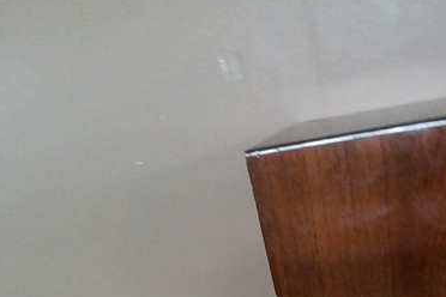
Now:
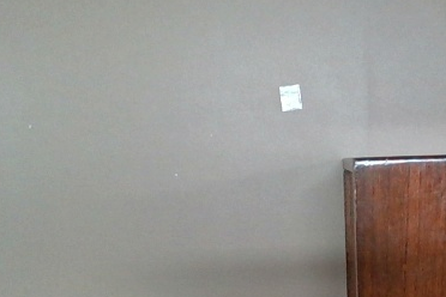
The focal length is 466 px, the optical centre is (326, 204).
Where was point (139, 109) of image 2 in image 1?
[90, 102]
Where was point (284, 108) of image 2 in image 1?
[227, 78]
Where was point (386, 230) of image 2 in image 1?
[291, 222]
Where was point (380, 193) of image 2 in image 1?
[278, 184]
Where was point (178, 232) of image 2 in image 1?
[151, 218]
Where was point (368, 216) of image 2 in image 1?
[270, 210]
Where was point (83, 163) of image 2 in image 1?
[52, 162]
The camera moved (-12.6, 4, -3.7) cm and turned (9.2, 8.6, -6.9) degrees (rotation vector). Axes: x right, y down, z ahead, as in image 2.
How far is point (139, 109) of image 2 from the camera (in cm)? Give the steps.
Match in image 1: (90, 102)
Lens distortion: small
With the camera's turn undone = (90, 102) rotated by (-9.2, -8.6, 6.9) degrees = (14, 139)
Disparity in x = 14 - 139 = -125 px
Pixels from centre = 14 - 326 = -312 px
Depth = (focal length * move right - pixels from centre * move ahead) / disparity = (466 * (-12.6) - (-312) * (-3.7)) / (-125) = (-5871.6 - 1154.4) / (-125) = -7026 / (-125) = 56.2 cm
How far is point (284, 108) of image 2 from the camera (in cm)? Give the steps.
Match in image 1: (227, 78)
Lens distortion: small
With the camera's turn undone = (227, 78) rotated by (-9.2, -8.6, 6.9) degrees = (167, 137)
Disparity in x = 167 - 284 = -117 px
Pixels from centre = 167 - 326 = -159 px
Depth = (focal length * move right - pixels from centre * move ahead) / disparity = (466 * (-12.6) - (-159) * (-3.7)) / (-117) = (-5871.6 - 588.3) / (-117) = -6459.9 / (-117) = 55.2 cm
